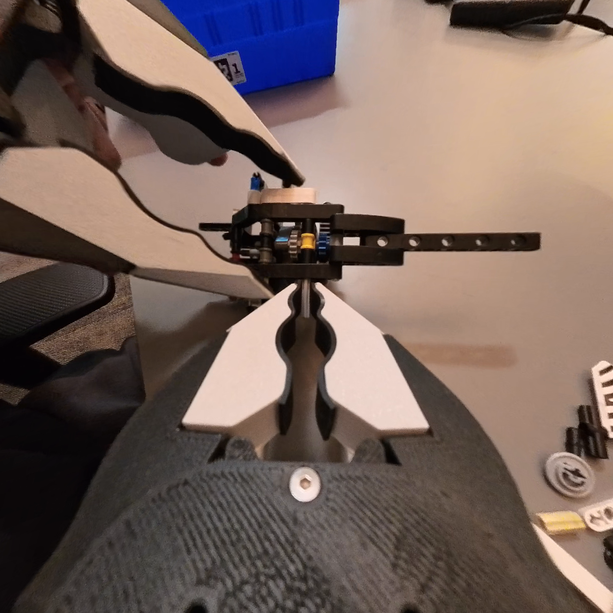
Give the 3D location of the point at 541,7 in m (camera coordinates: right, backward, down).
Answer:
(0.274, -0.300, -0.349)

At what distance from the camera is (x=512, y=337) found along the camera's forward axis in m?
0.16

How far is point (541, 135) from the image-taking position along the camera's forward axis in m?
0.24

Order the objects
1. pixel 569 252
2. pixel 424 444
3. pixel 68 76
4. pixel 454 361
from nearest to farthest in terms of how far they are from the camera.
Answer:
pixel 424 444, pixel 68 76, pixel 454 361, pixel 569 252

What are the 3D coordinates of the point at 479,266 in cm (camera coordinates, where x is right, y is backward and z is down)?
(12.4, -18.4, -2.9)

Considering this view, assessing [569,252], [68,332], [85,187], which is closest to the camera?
[85,187]

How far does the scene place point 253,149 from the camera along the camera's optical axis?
0.415 feet

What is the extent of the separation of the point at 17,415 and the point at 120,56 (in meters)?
0.27

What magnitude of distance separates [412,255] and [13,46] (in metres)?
0.21

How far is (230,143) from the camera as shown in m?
0.12

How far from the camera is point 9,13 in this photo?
7.0 cm

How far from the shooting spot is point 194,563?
0.133ft

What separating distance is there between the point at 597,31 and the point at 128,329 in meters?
1.37

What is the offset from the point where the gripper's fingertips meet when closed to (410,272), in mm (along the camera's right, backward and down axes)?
(76, -36, -11)

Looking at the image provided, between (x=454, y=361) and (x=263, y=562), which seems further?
(x=454, y=361)

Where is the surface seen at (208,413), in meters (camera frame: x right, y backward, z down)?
(-0.026, -0.067, 0.028)

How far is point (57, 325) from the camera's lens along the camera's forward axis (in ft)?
0.87

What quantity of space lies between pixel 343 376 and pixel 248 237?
11.0cm

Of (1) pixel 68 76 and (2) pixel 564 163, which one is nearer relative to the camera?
(1) pixel 68 76

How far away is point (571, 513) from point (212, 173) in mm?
353

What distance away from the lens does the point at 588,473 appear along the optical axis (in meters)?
0.12

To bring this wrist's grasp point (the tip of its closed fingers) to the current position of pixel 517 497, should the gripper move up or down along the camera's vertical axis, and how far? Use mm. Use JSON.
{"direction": "down", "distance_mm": 53}

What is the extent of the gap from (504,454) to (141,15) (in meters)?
0.24

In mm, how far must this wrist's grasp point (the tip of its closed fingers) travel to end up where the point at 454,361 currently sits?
103

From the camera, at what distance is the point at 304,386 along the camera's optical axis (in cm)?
16.1

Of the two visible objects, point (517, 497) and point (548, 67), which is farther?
point (548, 67)

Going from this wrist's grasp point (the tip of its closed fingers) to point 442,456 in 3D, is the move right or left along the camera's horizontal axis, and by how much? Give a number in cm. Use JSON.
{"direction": "right", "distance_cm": 3.1}
